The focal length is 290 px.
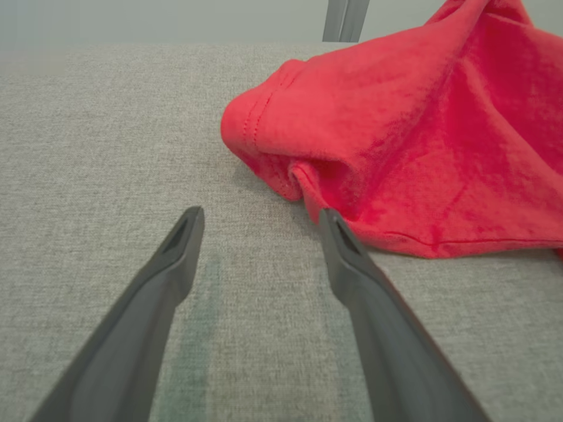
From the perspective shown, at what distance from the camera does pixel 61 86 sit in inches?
7.82

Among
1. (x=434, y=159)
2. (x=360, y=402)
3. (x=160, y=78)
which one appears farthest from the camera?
(x=160, y=78)

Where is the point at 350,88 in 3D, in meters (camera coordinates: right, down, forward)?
(0.032, -0.057, 0.135)

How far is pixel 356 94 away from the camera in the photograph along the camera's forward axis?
0.132 metres

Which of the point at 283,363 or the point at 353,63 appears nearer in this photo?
the point at 283,363

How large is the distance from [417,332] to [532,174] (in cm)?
12.0

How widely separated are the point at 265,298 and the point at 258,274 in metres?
0.010

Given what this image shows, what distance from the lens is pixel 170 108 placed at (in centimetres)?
18.6

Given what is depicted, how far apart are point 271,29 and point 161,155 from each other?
1.637 ft

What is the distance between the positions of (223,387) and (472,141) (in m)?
0.161

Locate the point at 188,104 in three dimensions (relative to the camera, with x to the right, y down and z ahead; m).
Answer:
(-0.064, -0.074, 0.190)

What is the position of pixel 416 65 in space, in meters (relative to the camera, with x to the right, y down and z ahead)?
(0.062, -0.068, 0.136)

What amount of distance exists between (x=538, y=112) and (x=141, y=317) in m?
0.204

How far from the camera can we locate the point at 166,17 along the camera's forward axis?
494 mm

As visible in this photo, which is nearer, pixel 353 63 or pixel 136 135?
pixel 353 63

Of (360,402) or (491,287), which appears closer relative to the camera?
(360,402)

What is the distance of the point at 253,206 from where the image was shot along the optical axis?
142mm

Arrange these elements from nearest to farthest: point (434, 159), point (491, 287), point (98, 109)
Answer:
point (491, 287)
point (434, 159)
point (98, 109)

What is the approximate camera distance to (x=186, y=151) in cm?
16.1

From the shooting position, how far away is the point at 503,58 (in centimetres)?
16.1

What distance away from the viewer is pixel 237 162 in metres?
0.159

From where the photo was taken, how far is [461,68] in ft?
0.529

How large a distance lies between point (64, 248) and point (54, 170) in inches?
2.20
